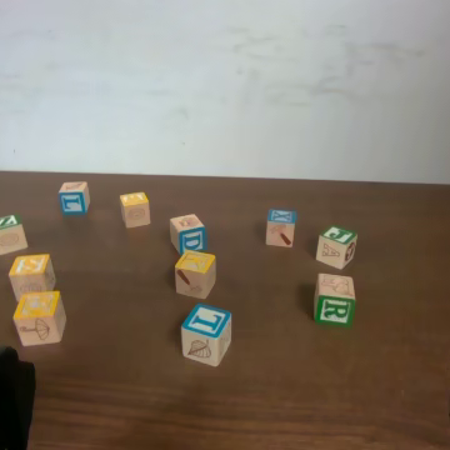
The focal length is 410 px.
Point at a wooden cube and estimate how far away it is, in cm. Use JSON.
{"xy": [206, 326], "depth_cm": 30.5}
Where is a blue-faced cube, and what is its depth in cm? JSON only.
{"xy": [73, 193], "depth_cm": 51.1}
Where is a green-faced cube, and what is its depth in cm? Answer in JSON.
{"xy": [334, 295], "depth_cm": 33.9}
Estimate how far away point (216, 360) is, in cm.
30.8
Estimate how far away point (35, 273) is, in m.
0.35
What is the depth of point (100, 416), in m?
0.27
